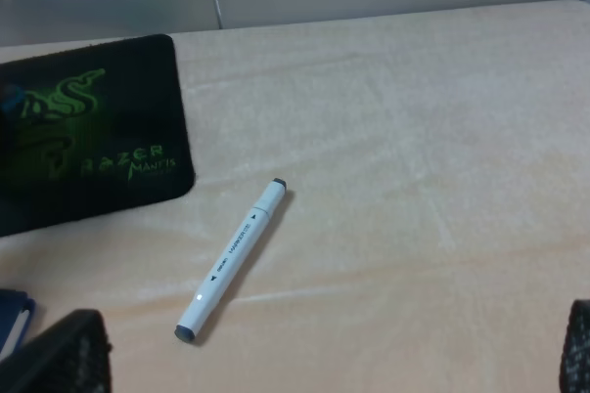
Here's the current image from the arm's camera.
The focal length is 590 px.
TCP to the pen along tool axis (cm) = 25
required lateral move for the pen = left
